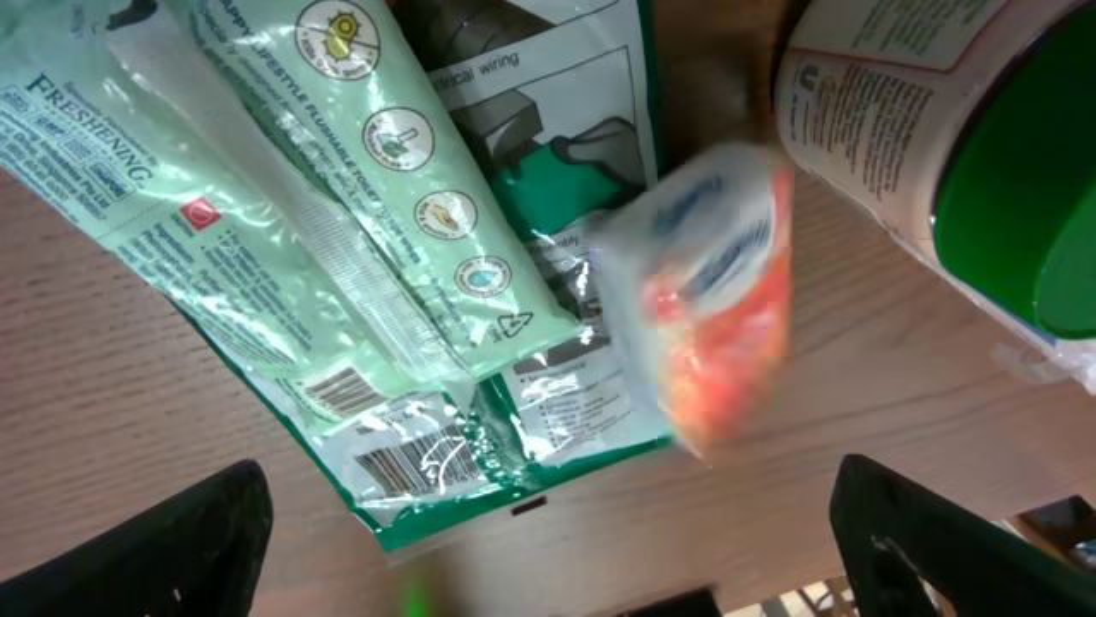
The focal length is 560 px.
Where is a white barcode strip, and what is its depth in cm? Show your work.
Position in the image: (428, 463)
Edges: (376, 480), (469, 450)
Size in pixels = √((469 - 376)² + (480 - 450)²) = 98 px
Real size ≈ 3.5 cm
Depth = focal length · real size / size in pixels = 560 · 3.5 / 98 = 20.0 cm
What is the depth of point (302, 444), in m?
0.184
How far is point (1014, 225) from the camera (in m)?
0.096
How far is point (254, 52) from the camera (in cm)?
8.8
